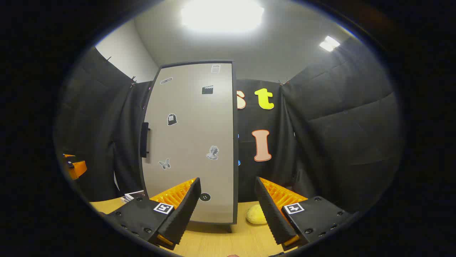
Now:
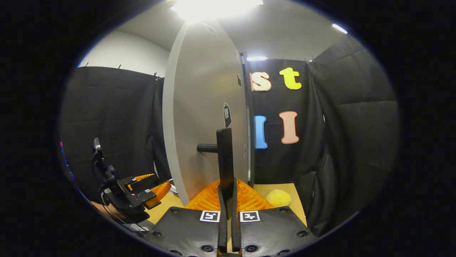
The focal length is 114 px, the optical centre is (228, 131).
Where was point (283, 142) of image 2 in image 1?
[256, 160]
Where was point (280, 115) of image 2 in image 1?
[253, 133]
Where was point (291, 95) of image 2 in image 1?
[263, 114]
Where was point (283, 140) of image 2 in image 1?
[256, 158]
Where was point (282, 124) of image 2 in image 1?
[255, 142]
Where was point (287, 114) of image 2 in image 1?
[260, 132]
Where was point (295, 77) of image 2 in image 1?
[269, 97]
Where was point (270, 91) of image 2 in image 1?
[244, 110]
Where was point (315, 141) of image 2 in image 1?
[287, 157]
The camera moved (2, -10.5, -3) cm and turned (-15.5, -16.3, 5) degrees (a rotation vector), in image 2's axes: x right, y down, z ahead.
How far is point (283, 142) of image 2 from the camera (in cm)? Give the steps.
Match in image 1: (256, 160)
Lens distortion: too large to triangulate
Estimated depth ≈ 79.3 cm
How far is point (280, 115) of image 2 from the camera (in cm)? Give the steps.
Match in image 1: (253, 133)
Lens distortion: too large to triangulate
Estimated depth ≈ 79.7 cm
